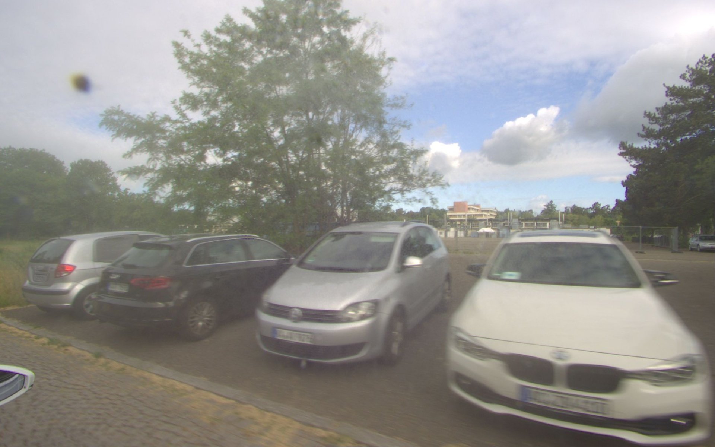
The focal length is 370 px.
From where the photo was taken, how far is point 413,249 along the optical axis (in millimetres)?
6729

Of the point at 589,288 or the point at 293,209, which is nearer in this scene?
the point at 589,288

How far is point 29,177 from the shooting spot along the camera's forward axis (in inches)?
2244

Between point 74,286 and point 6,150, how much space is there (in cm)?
9215

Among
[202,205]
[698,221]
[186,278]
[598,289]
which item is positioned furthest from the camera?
[698,221]

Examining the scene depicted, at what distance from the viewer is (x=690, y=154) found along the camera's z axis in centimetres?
3916

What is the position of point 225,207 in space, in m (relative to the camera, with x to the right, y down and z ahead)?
(-3.69, -0.62, 10.22)

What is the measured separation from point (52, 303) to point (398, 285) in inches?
234

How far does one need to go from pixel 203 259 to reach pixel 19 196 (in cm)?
7342

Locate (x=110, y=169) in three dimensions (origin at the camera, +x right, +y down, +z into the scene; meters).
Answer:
(-36.49, -8.63, 53.96)

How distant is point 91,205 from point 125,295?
191 feet

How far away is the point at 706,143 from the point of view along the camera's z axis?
33573mm

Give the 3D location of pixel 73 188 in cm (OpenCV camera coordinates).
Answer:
(-3846, -543, 4941)

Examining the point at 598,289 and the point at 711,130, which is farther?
the point at 711,130

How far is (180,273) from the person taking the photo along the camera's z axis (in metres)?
4.94

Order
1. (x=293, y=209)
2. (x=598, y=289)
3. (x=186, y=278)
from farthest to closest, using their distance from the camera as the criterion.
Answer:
(x=293, y=209) → (x=186, y=278) → (x=598, y=289)

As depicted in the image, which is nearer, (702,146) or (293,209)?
(293,209)

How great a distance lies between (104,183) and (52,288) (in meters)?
58.7

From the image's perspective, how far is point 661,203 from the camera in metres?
34.4

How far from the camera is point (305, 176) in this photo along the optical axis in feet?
38.2

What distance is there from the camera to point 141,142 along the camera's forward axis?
10977 mm

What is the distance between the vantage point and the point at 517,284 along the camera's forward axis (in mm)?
3747

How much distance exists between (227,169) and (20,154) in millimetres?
83388
